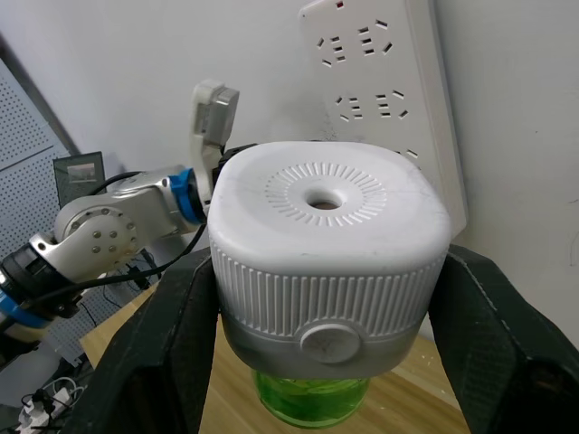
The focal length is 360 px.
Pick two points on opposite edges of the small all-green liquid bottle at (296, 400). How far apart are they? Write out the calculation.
True size ≈ 3.1 cm
Edge pixels: (259, 398), (359, 405)
Size in the image = √((359 − 259)² + (405 − 398)²) = 100 px
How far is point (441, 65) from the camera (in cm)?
20.7
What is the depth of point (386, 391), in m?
0.355
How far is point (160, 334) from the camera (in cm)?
6.2
